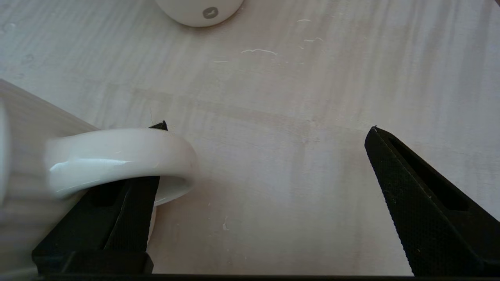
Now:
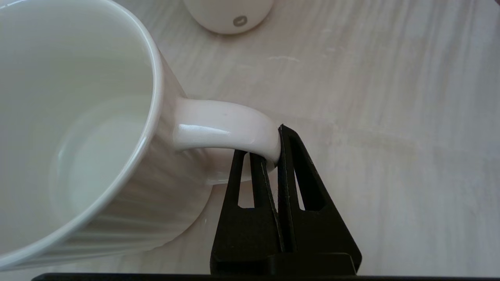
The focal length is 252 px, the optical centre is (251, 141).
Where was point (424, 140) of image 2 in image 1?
[404, 135]
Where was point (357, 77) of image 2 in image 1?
[335, 70]
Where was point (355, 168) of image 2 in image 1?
[332, 166]
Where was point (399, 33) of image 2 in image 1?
[380, 22]
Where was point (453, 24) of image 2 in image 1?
[437, 10]
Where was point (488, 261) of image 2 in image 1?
hidden
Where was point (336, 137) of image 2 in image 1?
[312, 134]
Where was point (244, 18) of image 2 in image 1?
[215, 9]
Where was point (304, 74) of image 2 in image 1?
[281, 68]
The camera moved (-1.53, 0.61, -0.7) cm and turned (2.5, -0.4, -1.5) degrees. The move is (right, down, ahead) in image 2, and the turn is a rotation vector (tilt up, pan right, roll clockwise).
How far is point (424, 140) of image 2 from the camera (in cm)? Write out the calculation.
Same point in image 1: (404, 135)
Lens distortion: small
Corrected for the turn = (404, 135) rotated by (-2.5, 0.4, 1.5) degrees = (406, 150)
Disparity in x = 406 − 424 = -18 px
Pixels from centre = 406 − 251 = 155 px
Depth = (focal length × move right − pixels from centre × move ahead) / disparity = (252 × (-1.53) − 155 × (-0.7)) / (-18) = (-385.56 − (-108.5)) / (-18) = -277.06 / (-18) = 15.4 cm
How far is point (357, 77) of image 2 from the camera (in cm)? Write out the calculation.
Same point in image 1: (335, 70)
Lens distortion: small
Corrected for the turn = (335, 70) rotated by (-2.5, 0.4, 1.5) degrees = (338, 84)
Disparity in x = 338 − 357 = -19 px
Pixels from centre = 338 − 251 = 87 px
Depth = (focal length × move right − pixels from centre × move ahead) / disparity = (252 × (-1.53) − 87 × (-0.7)) / (-19) = (-385.56 − (-60.9)) / (-19) = -324.66 / (-19) = 17.1 cm
